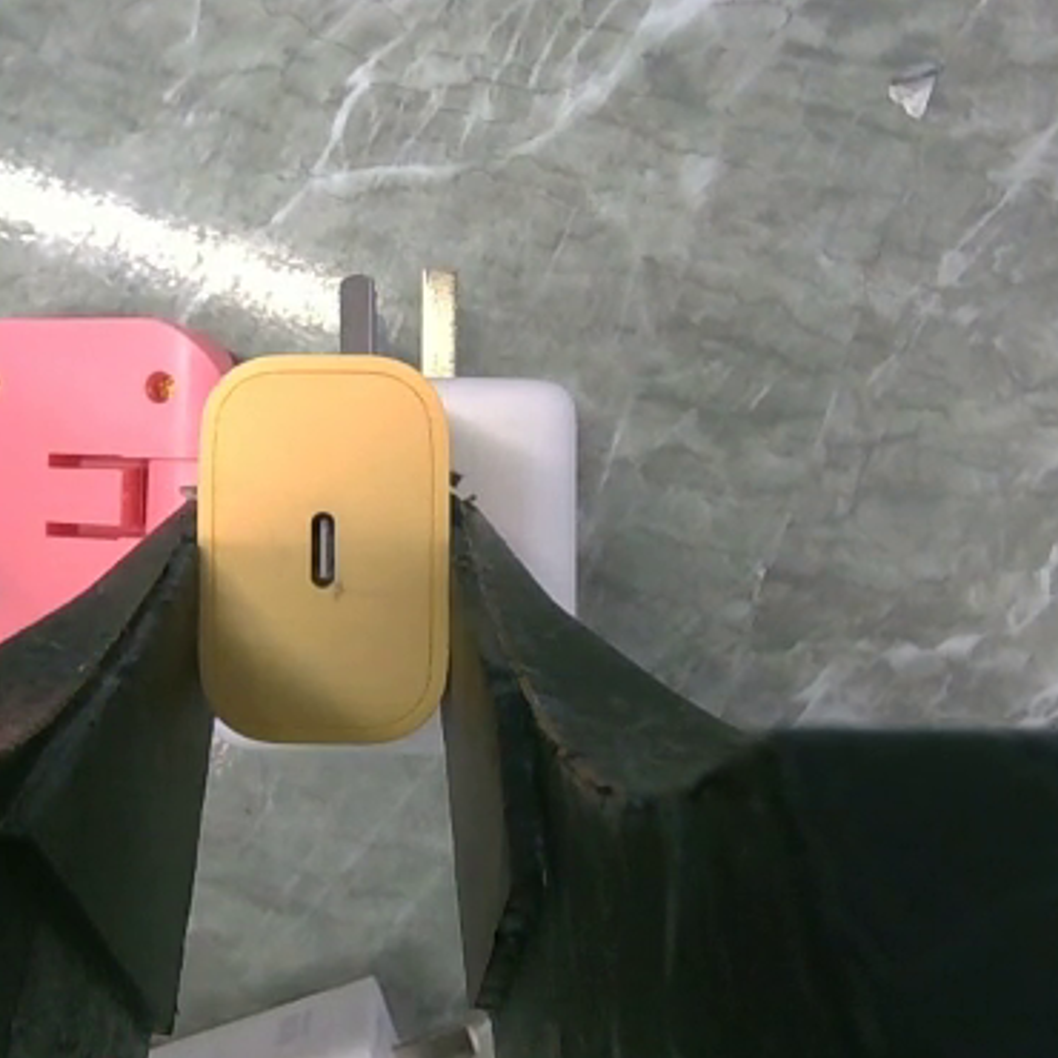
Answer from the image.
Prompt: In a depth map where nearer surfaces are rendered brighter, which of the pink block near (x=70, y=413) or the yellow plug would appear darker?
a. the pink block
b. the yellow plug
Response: a.

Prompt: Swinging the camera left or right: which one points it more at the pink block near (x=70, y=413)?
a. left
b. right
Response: a.

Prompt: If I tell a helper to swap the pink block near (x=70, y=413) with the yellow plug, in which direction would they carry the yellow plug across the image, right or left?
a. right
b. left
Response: b.

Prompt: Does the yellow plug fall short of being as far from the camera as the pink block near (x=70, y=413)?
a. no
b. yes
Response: b.

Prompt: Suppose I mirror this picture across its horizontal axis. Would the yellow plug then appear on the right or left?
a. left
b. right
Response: a.

